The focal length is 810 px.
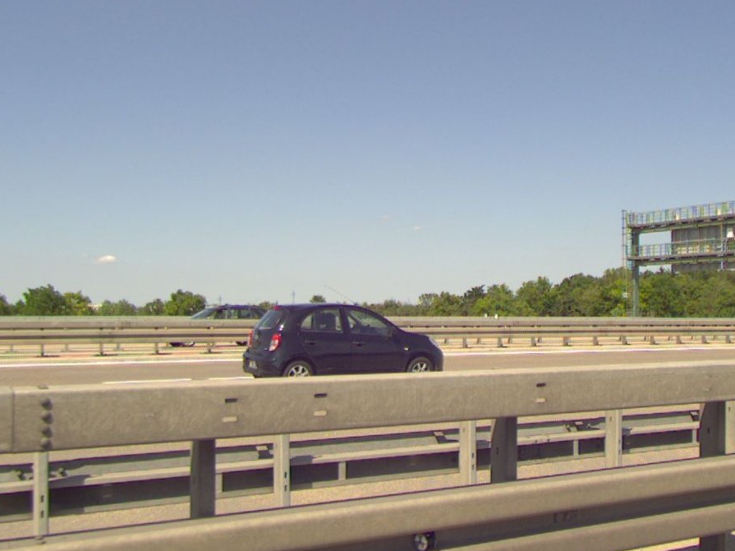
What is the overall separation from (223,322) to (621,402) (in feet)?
35.8

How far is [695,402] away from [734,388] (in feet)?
0.80

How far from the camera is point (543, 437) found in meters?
5.99

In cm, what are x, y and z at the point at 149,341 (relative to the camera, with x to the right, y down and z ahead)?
(-340, 100, 1279)

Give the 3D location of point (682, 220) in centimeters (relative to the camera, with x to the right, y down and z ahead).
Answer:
(2721, -457, 6877)

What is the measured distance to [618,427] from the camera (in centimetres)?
611

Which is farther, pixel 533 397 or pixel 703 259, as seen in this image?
pixel 703 259

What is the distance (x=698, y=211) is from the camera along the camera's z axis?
66.7 metres

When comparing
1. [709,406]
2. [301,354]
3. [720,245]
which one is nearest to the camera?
[709,406]

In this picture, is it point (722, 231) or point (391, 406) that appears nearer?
point (391, 406)

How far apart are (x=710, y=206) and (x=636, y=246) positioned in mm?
8520

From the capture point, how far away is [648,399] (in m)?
3.63

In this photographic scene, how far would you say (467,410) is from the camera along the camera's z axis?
318cm

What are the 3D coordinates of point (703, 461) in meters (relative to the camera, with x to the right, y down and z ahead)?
(3.57, 1.90, 8.43)

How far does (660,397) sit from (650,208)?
7259 cm

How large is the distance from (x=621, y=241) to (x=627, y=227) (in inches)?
64.4

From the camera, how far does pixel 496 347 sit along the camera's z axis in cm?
2338

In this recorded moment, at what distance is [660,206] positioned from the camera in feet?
233

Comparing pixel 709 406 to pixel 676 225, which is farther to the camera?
pixel 676 225

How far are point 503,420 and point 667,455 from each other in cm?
610

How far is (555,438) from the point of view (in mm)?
6058

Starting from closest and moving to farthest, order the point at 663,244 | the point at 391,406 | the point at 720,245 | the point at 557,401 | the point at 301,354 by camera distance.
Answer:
the point at 391,406 → the point at 557,401 → the point at 301,354 → the point at 720,245 → the point at 663,244

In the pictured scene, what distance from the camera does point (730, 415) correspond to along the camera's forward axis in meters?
6.49
